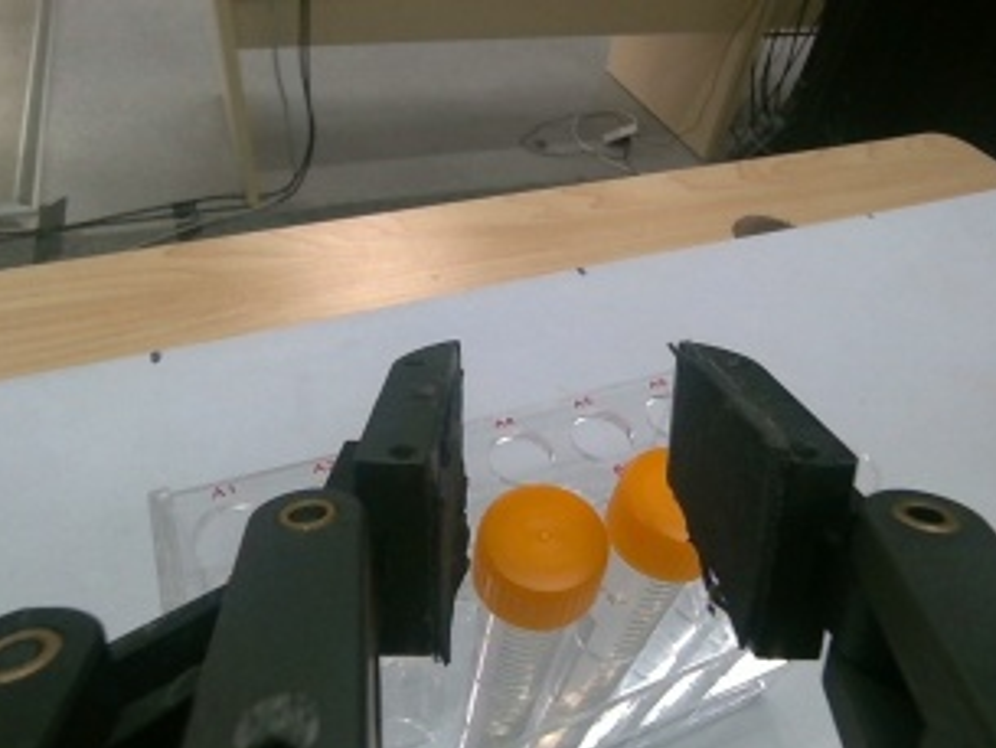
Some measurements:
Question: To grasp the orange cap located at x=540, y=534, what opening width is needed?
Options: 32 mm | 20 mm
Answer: 20 mm

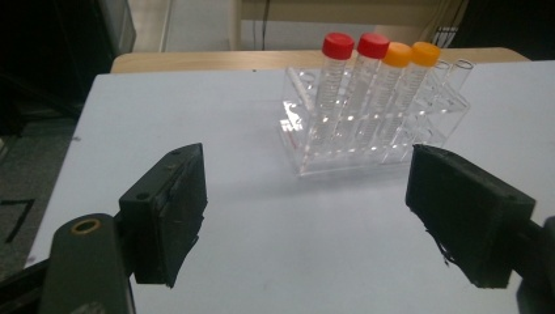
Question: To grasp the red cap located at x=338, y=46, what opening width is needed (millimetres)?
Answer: 19 mm

